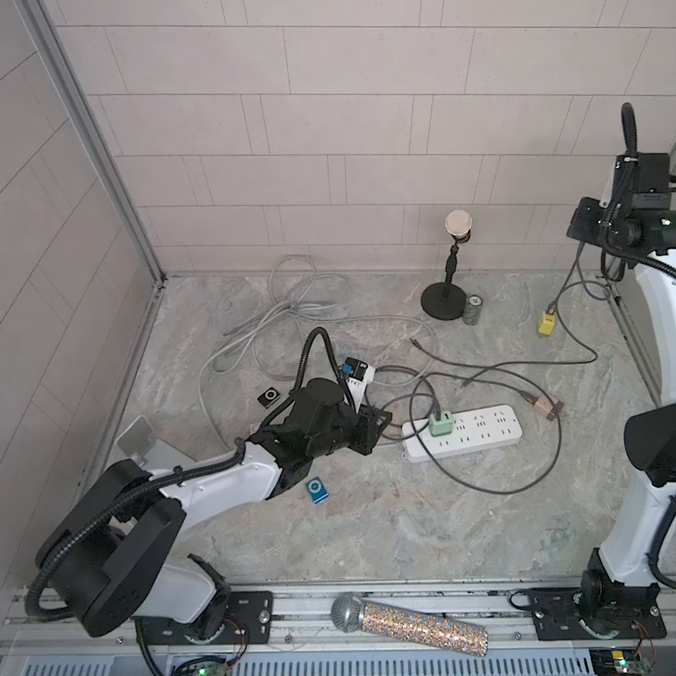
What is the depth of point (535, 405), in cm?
96.1
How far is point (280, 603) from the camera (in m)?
0.756
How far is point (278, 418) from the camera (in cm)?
69.2
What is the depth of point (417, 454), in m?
0.886
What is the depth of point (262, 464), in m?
0.589
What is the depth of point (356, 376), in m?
0.752
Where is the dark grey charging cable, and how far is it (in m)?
(488, 373), 1.022 m
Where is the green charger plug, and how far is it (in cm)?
(441, 426), 88.0 cm
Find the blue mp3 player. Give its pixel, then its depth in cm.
(317, 490), 85.4 cm
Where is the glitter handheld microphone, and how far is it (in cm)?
(349, 613), 70.1 cm
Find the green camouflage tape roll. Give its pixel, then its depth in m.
(473, 304), 1.066 m
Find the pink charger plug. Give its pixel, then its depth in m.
(549, 408), 0.946 m
